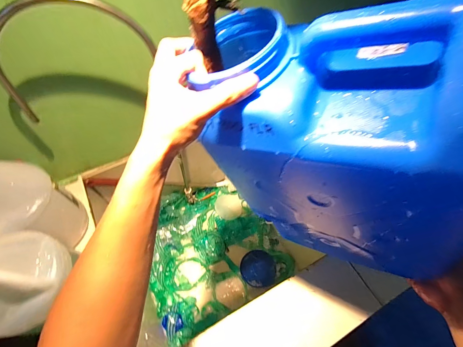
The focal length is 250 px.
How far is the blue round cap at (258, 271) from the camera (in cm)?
89.1
